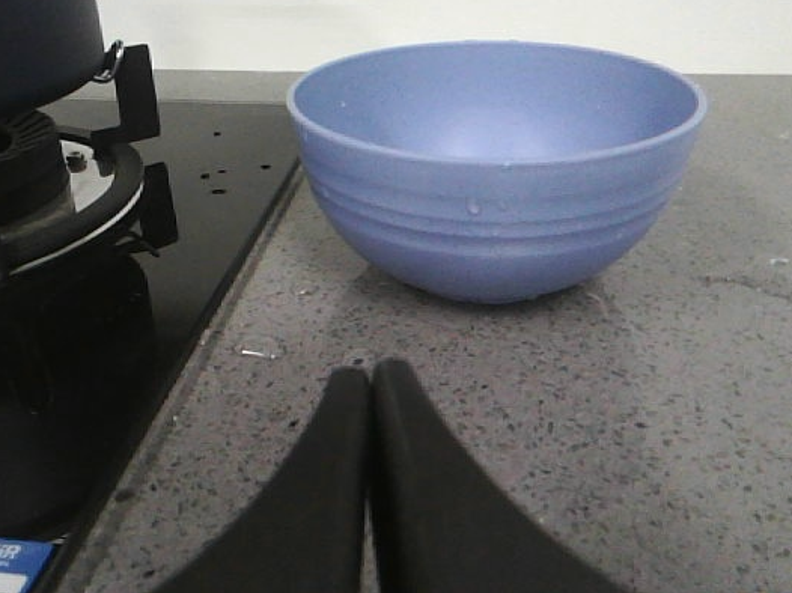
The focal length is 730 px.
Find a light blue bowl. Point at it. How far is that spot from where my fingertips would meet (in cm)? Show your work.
Where the fingertips would meet: pixel (379, 417), depth ~ 11.7 cm
Light blue bowl: pixel (491, 172), depth ~ 20.9 cm
Forward = object depth - fingertip depth = 20.9 - 11.7 = 9.2 cm
Right of the fingertips ~ 3.2 cm
Down from the fingertips ~ -4.5 cm
Straight-line distance = sqrt(forward**2 + right**2 + down**2) = sqrt(9.2**2 + 3.2**2 + (-4.5)**2) = 10.7 cm
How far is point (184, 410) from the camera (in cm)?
22.7
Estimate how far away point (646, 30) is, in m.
0.569
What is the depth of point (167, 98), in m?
0.517
